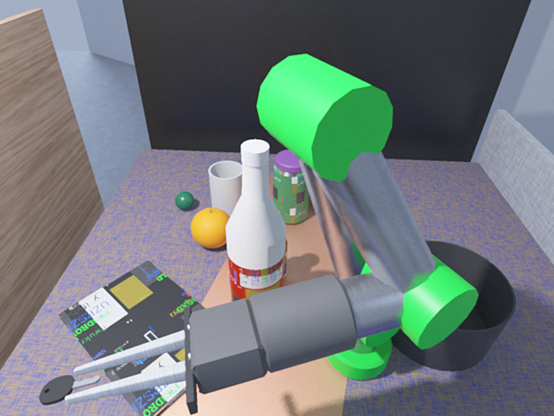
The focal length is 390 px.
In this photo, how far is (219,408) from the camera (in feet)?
1.612

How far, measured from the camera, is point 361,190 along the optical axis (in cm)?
28.2

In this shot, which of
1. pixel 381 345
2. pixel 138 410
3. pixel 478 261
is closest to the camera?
pixel 138 410

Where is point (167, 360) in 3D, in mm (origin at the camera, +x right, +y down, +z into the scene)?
(-150, 209, 529)

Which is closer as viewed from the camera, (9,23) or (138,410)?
(138,410)

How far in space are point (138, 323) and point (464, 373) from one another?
0.472 m

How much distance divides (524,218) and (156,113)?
0.914 m

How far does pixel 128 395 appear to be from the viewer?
0.490 meters

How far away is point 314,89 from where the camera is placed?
0.250 m

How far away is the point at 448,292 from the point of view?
0.306 m

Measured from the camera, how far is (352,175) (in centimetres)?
27.7

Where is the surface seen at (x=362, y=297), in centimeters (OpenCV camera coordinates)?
(7.1, 7.4, 32.0)

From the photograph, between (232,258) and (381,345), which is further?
(381,345)

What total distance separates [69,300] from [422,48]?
0.907 metres

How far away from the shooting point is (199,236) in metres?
0.686

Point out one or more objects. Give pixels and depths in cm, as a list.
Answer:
- jar (289, 188): 72.6 cm
- mug (226, 187): 75.4 cm
- ball (184, 200): 78.9 cm
- bottle (255, 229): 45.2 cm

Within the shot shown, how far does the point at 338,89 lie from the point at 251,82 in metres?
0.784

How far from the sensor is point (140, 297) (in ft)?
2.019
